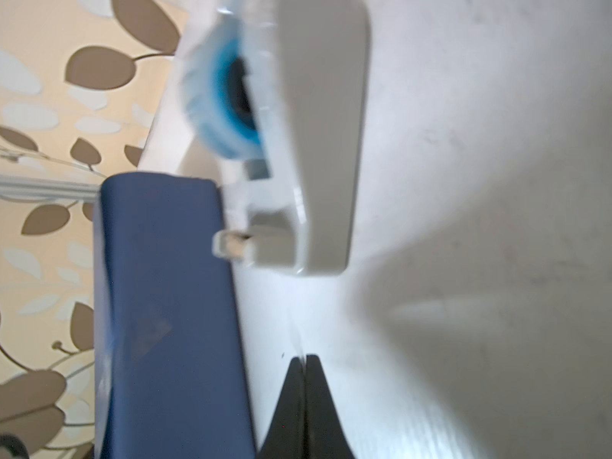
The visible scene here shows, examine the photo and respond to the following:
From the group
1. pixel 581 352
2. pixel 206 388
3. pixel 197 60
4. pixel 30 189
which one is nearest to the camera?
pixel 581 352

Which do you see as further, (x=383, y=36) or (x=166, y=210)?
(x=166, y=210)

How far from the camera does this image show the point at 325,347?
129mm

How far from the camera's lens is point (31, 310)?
59.3cm

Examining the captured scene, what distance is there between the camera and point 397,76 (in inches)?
3.74

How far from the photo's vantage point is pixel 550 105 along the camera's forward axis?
0.210 feet

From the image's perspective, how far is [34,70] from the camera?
1.259ft

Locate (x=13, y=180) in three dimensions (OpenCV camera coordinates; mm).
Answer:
(-695, -110, 607)

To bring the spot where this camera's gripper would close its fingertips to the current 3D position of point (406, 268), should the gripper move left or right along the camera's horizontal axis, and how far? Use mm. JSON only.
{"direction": "right", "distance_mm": 38}

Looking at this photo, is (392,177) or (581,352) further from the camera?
(392,177)

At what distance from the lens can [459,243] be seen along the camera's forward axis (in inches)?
3.18

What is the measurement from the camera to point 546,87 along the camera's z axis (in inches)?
2.54

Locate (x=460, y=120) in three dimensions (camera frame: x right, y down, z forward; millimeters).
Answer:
(48, -32, 79)

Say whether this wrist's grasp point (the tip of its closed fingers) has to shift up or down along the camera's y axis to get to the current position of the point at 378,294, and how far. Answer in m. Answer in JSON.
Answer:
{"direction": "up", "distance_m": 0.023}

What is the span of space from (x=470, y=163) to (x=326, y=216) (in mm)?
51

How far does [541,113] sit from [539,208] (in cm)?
2.3

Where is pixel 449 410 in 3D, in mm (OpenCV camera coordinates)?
(47, 56, 86)

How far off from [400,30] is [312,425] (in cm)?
12.3

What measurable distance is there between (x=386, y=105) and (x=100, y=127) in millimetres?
624

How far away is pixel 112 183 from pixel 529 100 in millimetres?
220

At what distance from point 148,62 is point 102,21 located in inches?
2.73

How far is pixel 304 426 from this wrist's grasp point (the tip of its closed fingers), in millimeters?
29

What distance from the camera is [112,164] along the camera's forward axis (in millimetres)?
629

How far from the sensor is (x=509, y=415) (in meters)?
0.073

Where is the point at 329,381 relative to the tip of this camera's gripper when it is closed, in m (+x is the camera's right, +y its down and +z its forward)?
(0.012, 0.021, 0.031)

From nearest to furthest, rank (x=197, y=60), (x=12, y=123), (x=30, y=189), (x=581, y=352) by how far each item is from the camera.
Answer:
(x=581, y=352)
(x=197, y=60)
(x=12, y=123)
(x=30, y=189)

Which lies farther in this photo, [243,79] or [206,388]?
[206,388]
